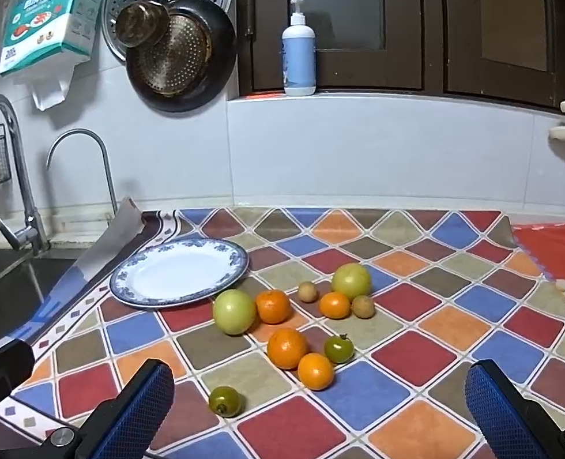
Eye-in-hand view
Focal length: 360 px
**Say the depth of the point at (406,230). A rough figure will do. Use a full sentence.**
The camera sees the point at (406,230) at a depth of 0.61 m.

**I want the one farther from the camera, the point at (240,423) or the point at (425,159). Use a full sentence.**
Of the point at (240,423) and the point at (425,159), the more remote from the camera is the point at (425,159).

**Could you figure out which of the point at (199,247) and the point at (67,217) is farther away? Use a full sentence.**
Comparing the point at (67,217) and the point at (199,247), the more distant object is the point at (67,217).

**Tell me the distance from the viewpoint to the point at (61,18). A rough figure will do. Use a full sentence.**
From the viewpoint of this photo, the point at (61,18) is 0.50 m away.

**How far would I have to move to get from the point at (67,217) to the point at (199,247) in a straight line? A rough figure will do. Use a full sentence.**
Between the point at (67,217) and the point at (199,247), the distance is 0.44 m.

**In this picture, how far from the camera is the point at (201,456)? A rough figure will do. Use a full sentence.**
From the lens, the point at (201,456) is about 0.24 m away.

